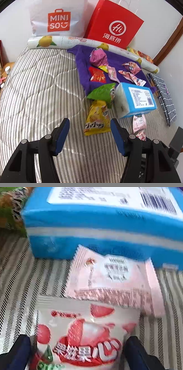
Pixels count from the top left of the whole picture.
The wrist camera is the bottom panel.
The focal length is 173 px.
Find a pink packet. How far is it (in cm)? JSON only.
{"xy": [113, 280], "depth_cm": 12.9}
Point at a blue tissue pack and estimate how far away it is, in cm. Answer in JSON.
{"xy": [111, 215], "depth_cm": 12.0}
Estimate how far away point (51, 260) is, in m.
0.164
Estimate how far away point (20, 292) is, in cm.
14.3
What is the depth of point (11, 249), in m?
0.174
